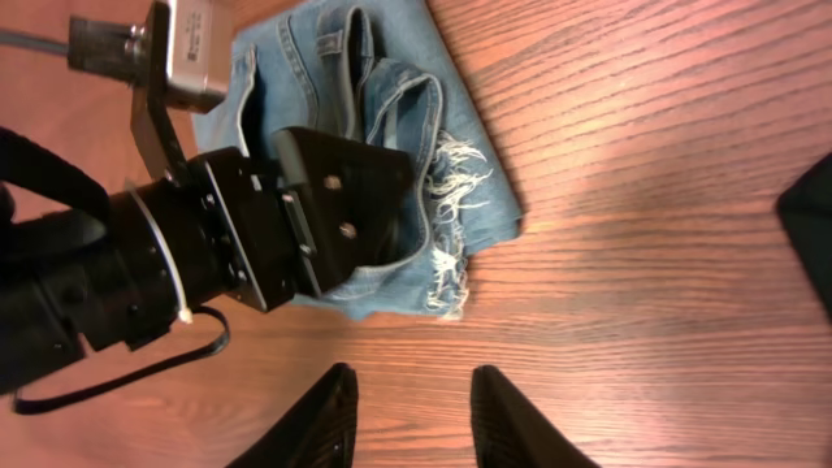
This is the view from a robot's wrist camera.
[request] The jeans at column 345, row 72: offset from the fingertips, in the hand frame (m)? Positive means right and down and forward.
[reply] -0.048, -0.051, 0.239
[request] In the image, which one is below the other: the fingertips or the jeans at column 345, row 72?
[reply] the fingertips
